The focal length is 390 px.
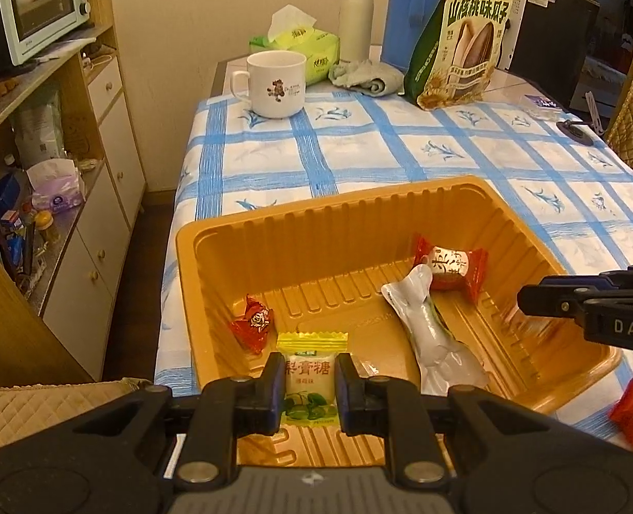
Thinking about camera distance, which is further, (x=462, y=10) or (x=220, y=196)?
(x=462, y=10)

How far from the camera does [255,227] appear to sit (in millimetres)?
284

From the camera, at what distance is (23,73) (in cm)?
62.6

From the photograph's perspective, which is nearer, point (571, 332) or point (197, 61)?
point (571, 332)

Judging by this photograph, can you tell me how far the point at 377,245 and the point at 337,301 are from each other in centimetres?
6.1

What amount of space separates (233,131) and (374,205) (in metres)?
0.28

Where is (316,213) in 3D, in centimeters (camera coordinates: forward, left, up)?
(29.6, 0.0, 3.4)

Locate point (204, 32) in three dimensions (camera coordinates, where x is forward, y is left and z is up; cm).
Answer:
(107.5, 36.6, 73.9)

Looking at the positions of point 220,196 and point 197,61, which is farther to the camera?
point 197,61

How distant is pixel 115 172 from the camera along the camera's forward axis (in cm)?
110.6

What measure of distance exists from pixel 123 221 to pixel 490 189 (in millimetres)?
1173

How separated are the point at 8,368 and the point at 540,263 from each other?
1.05m

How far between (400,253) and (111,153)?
3.520 ft

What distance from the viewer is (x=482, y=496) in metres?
0.05

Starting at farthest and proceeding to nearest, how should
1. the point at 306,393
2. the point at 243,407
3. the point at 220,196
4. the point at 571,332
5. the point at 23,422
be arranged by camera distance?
the point at 23,422
the point at 220,196
the point at 571,332
the point at 306,393
the point at 243,407

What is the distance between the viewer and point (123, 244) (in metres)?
1.17

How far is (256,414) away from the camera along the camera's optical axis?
89mm

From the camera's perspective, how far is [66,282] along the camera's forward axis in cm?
75.7

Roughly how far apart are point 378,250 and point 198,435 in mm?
279

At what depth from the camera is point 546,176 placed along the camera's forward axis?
0.48 meters

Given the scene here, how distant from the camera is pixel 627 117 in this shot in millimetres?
809

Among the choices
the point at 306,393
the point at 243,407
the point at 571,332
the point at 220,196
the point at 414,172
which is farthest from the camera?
the point at 414,172

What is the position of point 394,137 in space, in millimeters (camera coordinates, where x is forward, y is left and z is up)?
(507, -107, 165)
